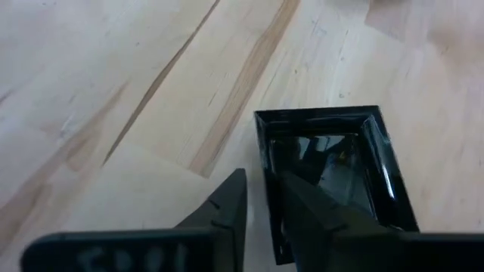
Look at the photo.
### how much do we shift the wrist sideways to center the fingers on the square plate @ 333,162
Approximately 30 mm to the right.

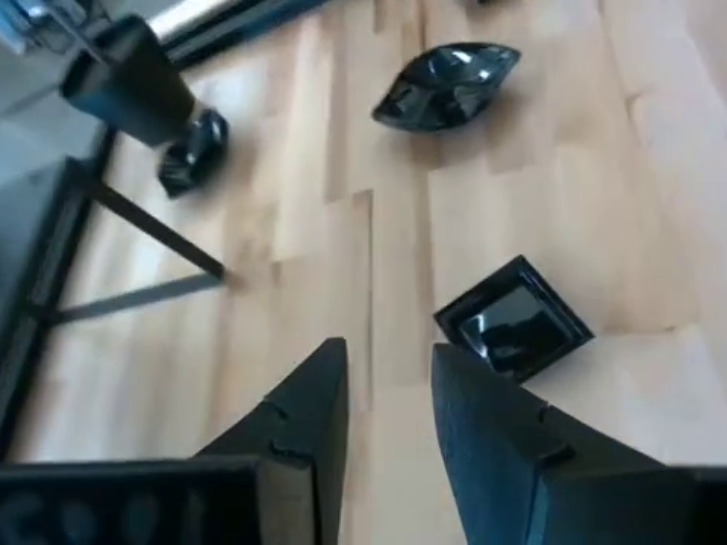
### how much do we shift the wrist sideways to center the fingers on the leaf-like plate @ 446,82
Approximately 59 mm to the right.

